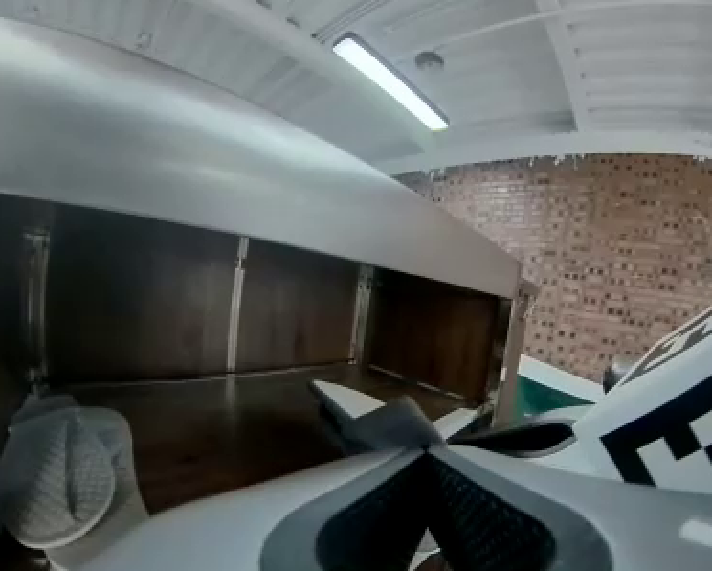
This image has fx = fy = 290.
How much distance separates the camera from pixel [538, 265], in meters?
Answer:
2.14 m
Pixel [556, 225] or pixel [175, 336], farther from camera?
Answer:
pixel [556, 225]
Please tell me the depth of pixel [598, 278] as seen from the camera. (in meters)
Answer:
1.77 m
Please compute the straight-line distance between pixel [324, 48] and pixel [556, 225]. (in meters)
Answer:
2.43 m
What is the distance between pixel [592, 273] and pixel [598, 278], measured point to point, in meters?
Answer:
0.07 m
